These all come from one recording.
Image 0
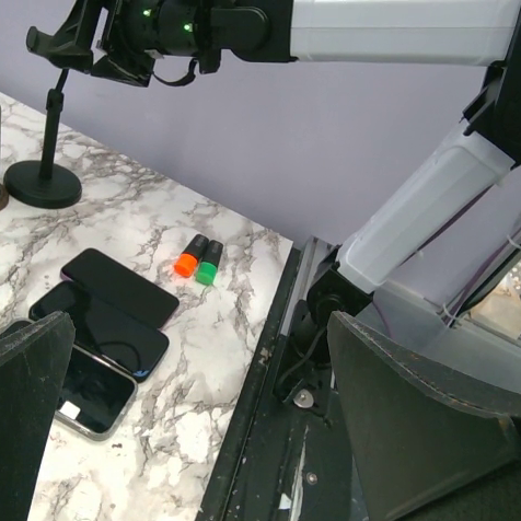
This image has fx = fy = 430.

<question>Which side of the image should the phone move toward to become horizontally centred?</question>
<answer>right</answer>
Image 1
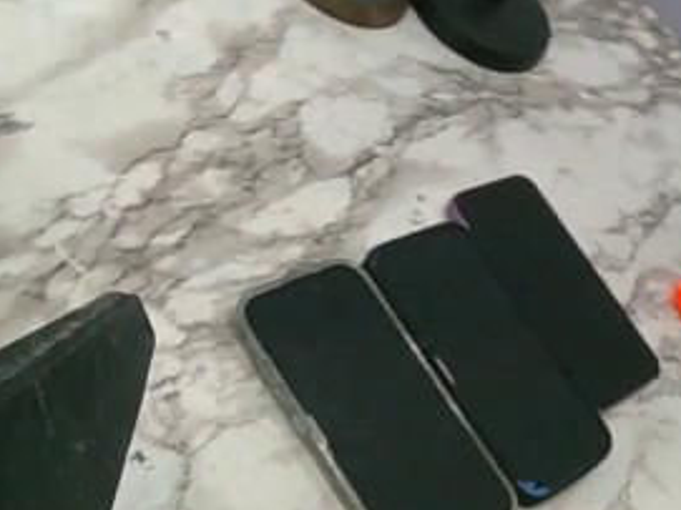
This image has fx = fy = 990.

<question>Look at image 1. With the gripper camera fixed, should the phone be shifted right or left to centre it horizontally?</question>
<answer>left</answer>
